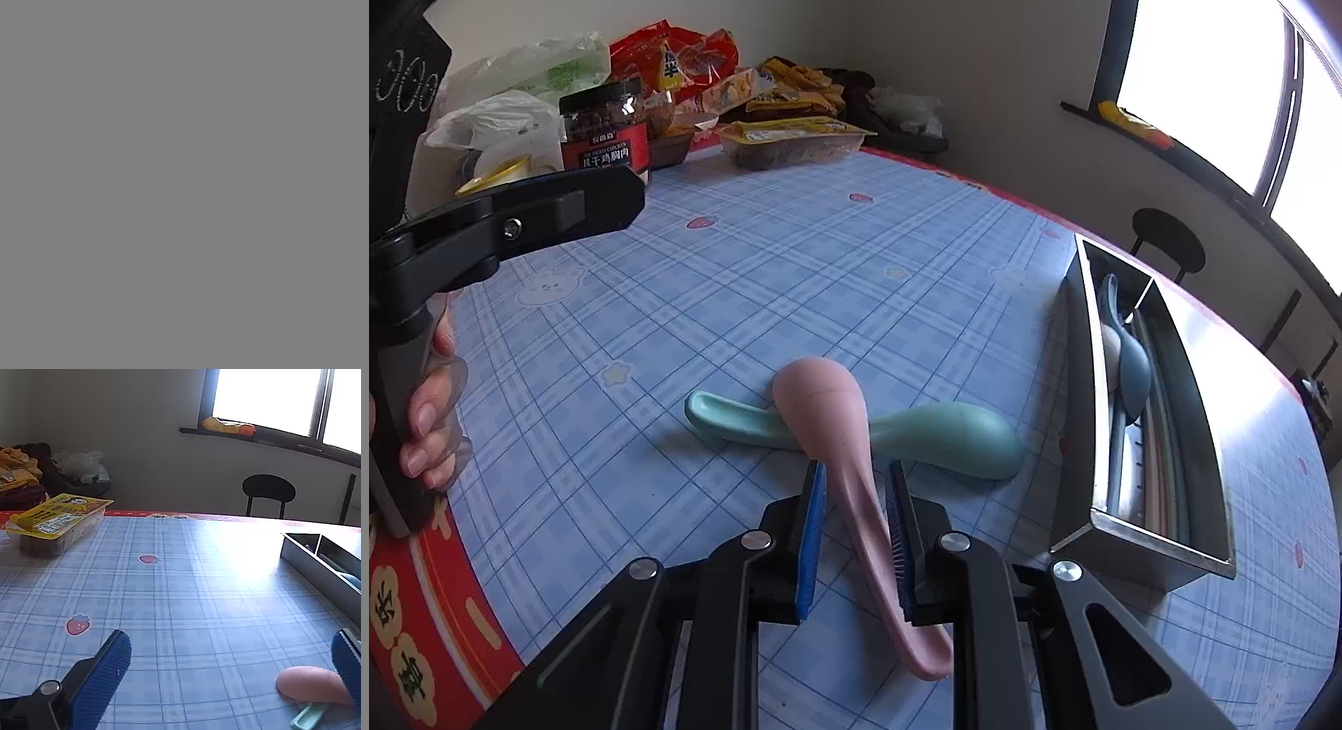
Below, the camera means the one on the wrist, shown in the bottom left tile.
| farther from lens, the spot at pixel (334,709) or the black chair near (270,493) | The black chair near (270,493) |
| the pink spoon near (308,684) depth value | 6.6 inches |
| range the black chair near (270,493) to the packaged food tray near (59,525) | 39.3 inches |
